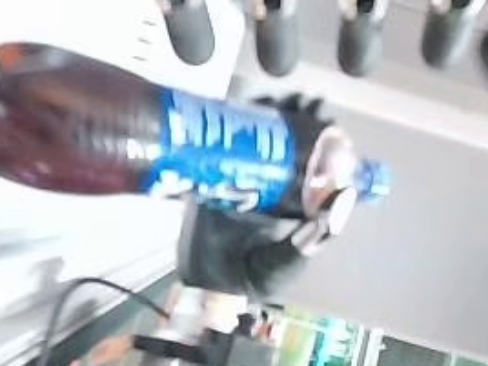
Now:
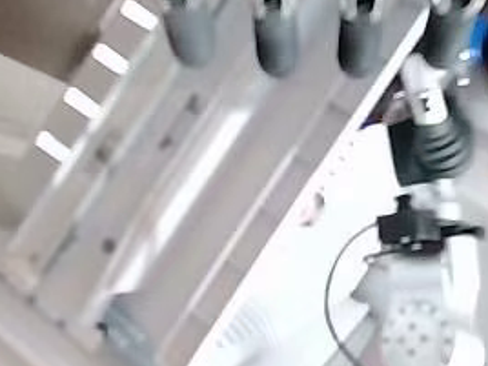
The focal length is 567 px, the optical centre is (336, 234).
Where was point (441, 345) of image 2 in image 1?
hidden
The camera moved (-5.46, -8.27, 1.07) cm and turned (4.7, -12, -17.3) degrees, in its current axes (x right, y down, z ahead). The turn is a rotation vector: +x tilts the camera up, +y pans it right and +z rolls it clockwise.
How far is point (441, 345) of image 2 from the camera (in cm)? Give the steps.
Same point in image 1: hidden, so can't triangulate
Depth by eye: about 36.6 cm
